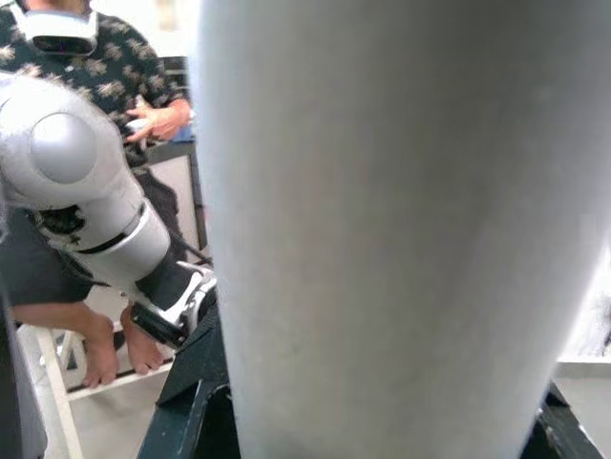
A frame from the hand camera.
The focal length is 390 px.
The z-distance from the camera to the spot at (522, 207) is 1.6in.
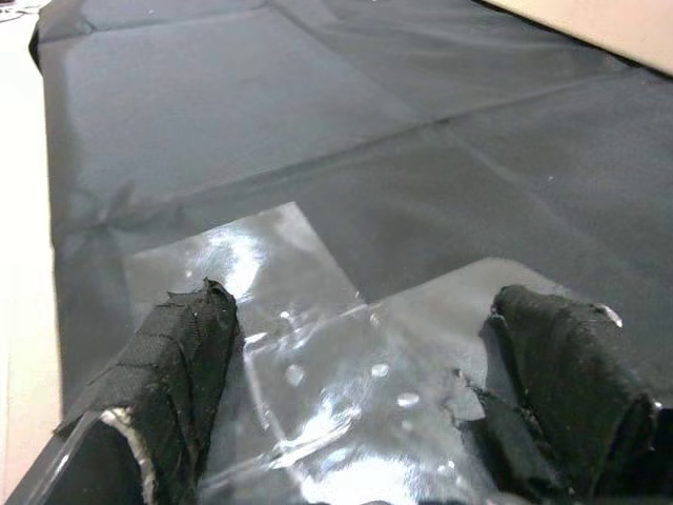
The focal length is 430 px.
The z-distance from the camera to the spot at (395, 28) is 10.7in.
